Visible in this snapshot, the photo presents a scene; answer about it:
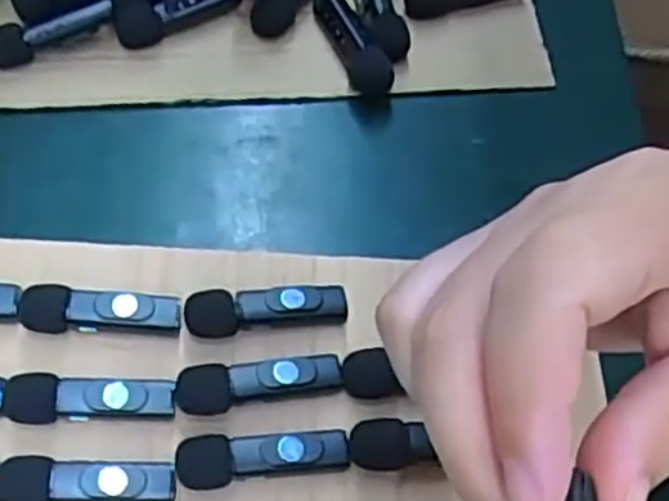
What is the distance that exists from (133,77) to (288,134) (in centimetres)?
8.2

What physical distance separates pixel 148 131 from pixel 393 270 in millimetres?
134

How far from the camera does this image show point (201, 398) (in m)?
0.323

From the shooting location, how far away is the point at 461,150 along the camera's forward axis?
0.415 meters

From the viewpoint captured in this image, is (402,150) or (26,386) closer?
(26,386)

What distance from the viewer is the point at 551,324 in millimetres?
163

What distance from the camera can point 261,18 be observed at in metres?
0.430

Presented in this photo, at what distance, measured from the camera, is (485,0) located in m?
0.458

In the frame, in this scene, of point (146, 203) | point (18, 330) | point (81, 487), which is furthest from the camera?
point (146, 203)

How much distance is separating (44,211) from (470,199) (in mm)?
192

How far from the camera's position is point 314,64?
0.431 m

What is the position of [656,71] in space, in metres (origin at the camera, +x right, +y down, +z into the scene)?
(0.203, -0.113, 0.570)

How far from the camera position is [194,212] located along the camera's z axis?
1.257 ft

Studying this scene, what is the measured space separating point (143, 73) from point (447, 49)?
15.3 centimetres

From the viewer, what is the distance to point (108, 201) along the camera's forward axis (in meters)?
0.381

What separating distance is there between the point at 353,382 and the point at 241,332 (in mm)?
51

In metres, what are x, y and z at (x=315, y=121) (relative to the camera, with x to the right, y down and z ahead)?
(-0.009, -0.062, 0.420)

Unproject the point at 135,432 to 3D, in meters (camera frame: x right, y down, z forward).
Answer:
(-0.077, 0.071, 0.323)

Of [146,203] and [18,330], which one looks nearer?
[18,330]

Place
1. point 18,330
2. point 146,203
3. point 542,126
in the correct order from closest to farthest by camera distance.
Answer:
point 18,330 → point 146,203 → point 542,126

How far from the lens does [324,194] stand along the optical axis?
1.303 ft

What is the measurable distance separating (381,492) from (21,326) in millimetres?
158

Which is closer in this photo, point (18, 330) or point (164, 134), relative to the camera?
point (18, 330)
